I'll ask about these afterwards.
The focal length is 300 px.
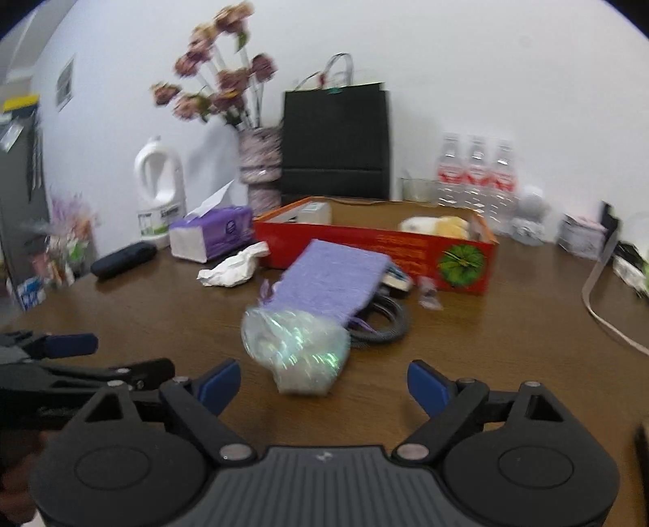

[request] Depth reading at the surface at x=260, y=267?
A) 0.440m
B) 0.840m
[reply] A
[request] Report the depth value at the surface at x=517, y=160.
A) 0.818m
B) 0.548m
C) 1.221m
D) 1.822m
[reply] B
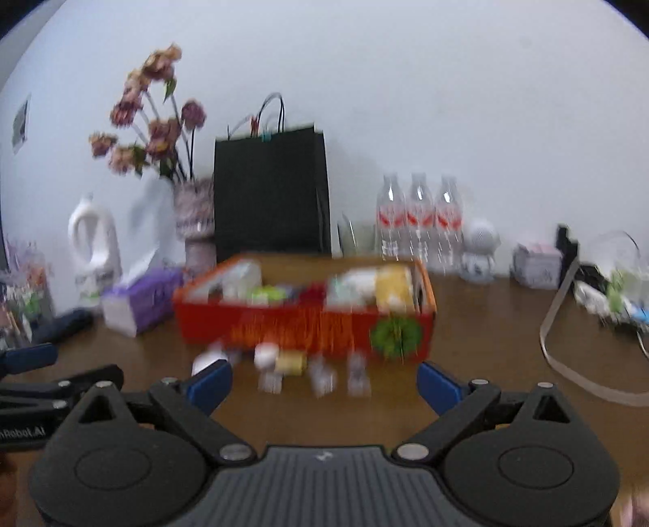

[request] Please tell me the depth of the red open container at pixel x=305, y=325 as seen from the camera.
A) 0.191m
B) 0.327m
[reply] B
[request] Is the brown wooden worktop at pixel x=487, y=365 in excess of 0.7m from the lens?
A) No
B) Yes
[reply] A
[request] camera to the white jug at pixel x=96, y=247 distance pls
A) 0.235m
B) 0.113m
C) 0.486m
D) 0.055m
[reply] C
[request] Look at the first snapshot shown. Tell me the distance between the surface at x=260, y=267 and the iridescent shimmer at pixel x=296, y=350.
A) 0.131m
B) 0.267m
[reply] B
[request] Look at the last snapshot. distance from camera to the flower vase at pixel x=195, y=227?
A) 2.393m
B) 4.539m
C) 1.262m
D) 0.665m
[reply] D
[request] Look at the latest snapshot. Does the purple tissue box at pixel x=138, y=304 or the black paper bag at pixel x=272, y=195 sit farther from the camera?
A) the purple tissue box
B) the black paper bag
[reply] B
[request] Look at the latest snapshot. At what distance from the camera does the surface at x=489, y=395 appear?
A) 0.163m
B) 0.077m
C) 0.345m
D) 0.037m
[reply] B
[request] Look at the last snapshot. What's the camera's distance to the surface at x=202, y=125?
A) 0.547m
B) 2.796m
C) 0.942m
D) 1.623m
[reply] A
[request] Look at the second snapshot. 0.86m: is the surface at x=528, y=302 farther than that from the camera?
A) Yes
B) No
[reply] B
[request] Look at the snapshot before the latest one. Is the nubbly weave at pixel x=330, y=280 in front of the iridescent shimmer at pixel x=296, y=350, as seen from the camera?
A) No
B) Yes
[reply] A
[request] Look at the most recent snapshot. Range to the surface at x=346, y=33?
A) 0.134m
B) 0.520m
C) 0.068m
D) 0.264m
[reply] B
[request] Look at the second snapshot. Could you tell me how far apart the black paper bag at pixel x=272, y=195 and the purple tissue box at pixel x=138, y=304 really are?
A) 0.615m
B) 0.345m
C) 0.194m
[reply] B
